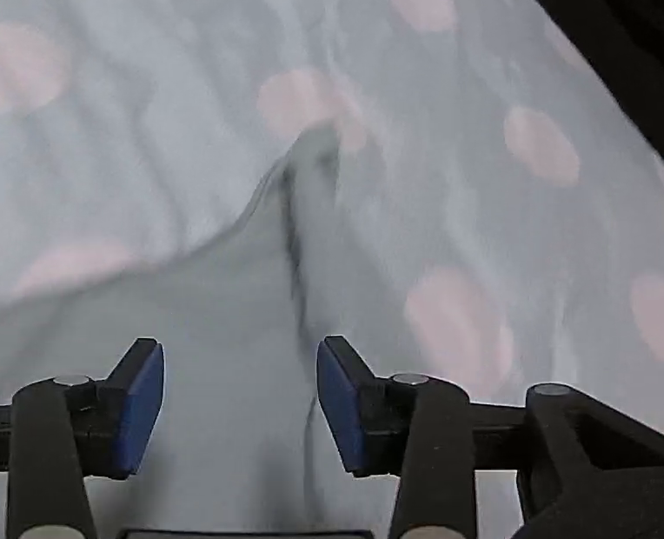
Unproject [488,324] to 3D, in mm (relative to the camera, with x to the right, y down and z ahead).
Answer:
(84, 30, 341)

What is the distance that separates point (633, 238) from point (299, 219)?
261 mm

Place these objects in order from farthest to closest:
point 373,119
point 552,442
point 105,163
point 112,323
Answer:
point 373,119, point 105,163, point 112,323, point 552,442

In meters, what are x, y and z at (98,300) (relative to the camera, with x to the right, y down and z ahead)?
(-0.097, 0.014, 0.260)

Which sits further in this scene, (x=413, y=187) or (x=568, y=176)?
(x=568, y=176)

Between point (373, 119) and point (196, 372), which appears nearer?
point (196, 372)

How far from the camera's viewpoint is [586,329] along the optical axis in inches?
14.60

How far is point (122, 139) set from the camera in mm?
309

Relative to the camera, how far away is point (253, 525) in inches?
9.45

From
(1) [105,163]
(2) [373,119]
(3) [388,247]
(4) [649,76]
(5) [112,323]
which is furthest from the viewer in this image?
(4) [649,76]

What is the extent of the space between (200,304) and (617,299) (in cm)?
27.0

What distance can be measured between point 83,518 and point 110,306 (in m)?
0.206

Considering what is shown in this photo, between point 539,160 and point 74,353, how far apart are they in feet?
1.095

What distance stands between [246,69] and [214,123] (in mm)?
53

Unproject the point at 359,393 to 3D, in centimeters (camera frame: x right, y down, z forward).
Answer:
(0.5, 2.2, 11.2)

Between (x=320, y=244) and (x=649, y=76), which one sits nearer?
(x=320, y=244)

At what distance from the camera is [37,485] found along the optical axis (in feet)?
0.233

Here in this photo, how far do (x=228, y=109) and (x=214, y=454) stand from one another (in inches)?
7.52

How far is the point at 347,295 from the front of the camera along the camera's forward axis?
31.5cm

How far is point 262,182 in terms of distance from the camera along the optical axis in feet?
1.082

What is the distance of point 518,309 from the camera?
1.170 ft

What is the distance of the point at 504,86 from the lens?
469 millimetres

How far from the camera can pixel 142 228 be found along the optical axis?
0.288 meters
